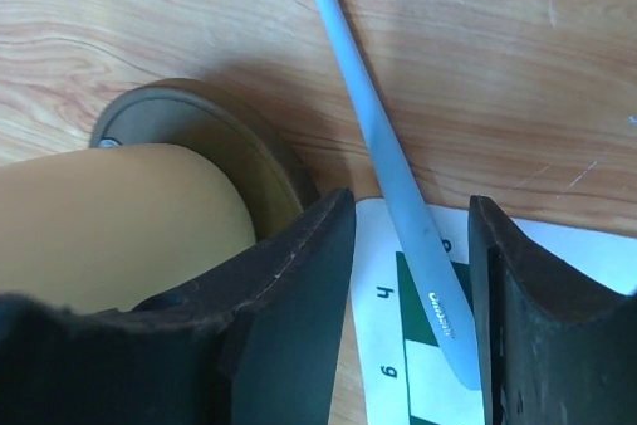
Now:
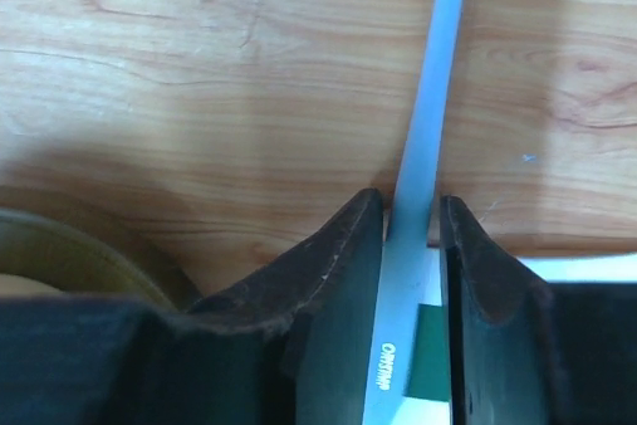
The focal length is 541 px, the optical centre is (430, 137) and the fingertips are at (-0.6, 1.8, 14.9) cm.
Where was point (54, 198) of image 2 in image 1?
[230, 97]
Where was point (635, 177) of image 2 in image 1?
out of view
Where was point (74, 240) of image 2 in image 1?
[238, 130]
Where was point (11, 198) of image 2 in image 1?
[201, 89]
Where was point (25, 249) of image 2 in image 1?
[201, 129]
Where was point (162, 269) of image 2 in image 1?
[298, 174]
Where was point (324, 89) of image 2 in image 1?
[449, 30]
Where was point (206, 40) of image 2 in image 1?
out of view
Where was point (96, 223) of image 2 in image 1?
[257, 123]
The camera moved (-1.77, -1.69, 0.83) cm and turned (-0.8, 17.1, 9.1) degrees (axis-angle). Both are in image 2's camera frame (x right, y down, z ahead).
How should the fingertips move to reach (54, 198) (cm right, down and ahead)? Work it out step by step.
Match in image 1: (230, 97)
Lens distortion: small
With the camera's turn undone = (230, 97) rotated by (0.8, -17.1, -9.1) degrees = (11, 134)
Parallax in y = 134 - 198 = -64 px
Pixels from centre = 134 - 137 = -3 px
Depth = (focal length × move down - pixels from centre × move ahead) / parallax = (541 × (-1.69) - (-3) × 0.83) / (-64) = (-914.29 - (-2.49)) / (-64) = -911.8 / (-64) = 14.2 cm
Right of the camera = (x - centre x) × depth / focal length = (54 - 430) × 14.2 / 541 = -9.9 cm
Down from the camera = (y - centre y) × depth / focal length = (198 - 137) × 14.2 / 541 = 1.6 cm
From the fingertips = (right, down, depth) - fingertips = (-9.9, 1.6, 14.2) - (-0.6, 1.8, 14.9) = (-9.3, -0.2, -0.7) cm
Between the fingers? no
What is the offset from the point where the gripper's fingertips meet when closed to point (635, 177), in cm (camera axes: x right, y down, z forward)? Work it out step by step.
Match in image 1: out of view, so can't triangulate
Depth by eye ≈ 14.4 cm
Right of the camera = (x - centre x) × depth / focal length = (635 - 430) × 14.4 / 541 = 5.5 cm
Down from the camera = (y - centre y) × depth / focal length = (177 - 137) × 14.4 / 541 = 1.1 cm
From the fingertips = (right, down, depth) - fingertips = (5.5, 1.1, 14.4) - (-0.6, 1.8, 14.9) = (6.1, -0.7, -0.5) cm
Between the fingers? no
